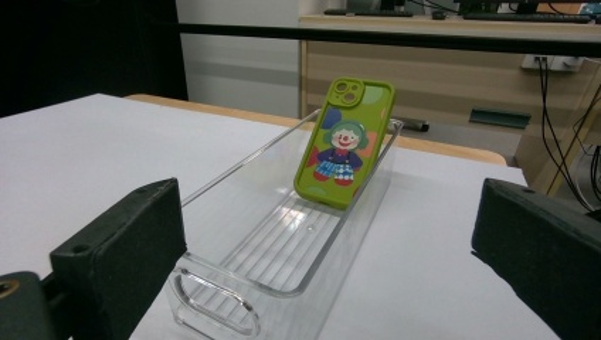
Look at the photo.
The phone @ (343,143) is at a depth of 327 mm.
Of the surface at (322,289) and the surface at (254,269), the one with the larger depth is the surface at (254,269).
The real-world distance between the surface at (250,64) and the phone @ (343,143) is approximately 1468 mm.
